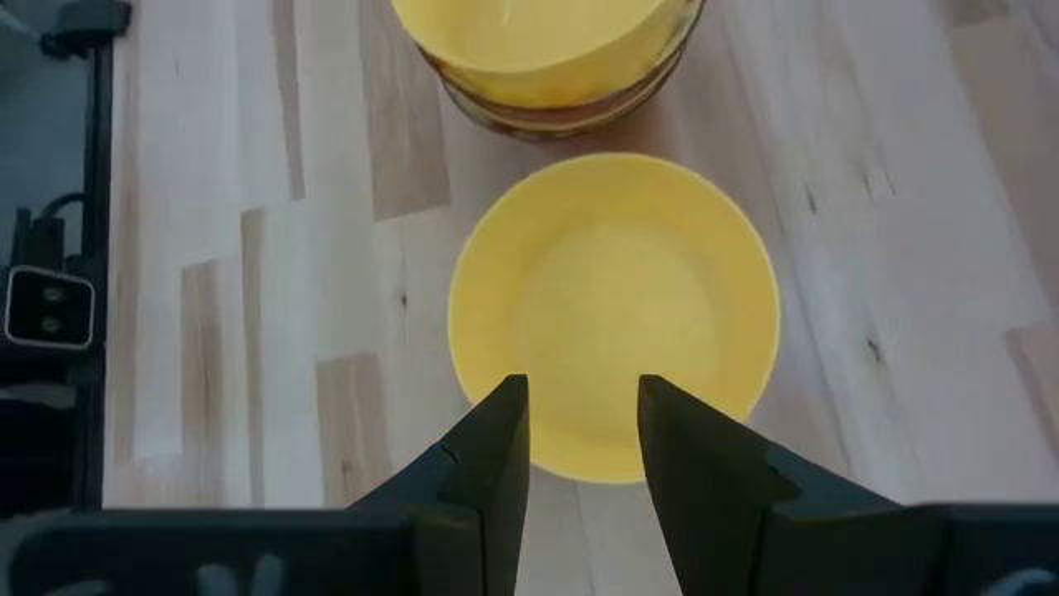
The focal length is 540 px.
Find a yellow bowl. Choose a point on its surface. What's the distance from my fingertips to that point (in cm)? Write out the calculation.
Where the fingertips would meet: at (585, 395), depth: about 10.9 cm
Yellow bowl: at (616, 280), depth: about 24.0 cm
Forward = object depth - fingertip depth = 24.0 - 10.9 = 13.1 cm
Right of the fingertips: about 2.6 cm
Down from the fingertips: about -2.9 cm
Straight-line distance = sqrt(forward^2 + right^2 + down^2) = sqrt(13.1^2 + 2.6^2 + (-2.9)^2) = 13.7 cm
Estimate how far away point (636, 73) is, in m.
0.194
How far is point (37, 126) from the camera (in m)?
0.375
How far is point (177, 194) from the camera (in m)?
0.340
